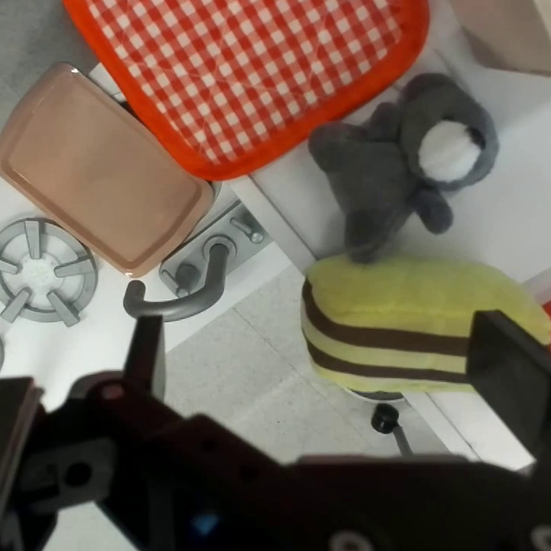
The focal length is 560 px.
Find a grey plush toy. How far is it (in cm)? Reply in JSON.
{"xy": [421, 151], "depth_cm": 18.1}
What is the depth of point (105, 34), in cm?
20.2
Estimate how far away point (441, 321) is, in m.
0.189
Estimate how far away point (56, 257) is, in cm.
64.6
